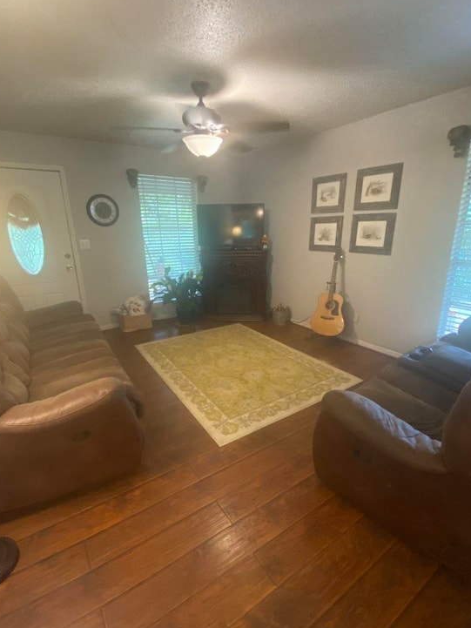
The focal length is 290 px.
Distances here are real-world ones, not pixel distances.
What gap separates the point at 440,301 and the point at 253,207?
2617mm

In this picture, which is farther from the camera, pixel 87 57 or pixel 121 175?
pixel 121 175

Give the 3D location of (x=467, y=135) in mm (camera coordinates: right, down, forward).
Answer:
(1856, -1420, 2345)

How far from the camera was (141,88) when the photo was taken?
2285 millimetres

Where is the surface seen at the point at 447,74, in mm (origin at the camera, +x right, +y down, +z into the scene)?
(1558, -1751, 2165)

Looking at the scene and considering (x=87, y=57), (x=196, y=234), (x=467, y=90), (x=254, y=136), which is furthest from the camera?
(x=196, y=234)

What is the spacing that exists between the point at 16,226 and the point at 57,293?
0.86 metres

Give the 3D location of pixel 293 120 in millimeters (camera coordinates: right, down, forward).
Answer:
(609, -2005, 3075)

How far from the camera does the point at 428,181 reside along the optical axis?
2.66 meters

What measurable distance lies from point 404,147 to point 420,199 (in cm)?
54

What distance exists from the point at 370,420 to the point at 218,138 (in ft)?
7.15

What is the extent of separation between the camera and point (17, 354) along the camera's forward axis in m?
2.01

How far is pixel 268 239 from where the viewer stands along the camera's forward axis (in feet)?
14.6

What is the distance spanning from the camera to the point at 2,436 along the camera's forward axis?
1271mm

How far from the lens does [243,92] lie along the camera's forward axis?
7.99 feet

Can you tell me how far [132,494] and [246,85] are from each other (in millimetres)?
2916

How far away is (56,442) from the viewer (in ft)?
4.43

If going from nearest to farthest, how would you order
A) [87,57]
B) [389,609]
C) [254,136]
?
[389,609] < [87,57] < [254,136]

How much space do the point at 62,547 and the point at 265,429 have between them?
1245mm

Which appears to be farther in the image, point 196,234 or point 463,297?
point 196,234

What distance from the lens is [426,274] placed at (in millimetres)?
2789

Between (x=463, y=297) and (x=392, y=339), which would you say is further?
(x=392, y=339)

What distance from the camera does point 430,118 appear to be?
2592 mm
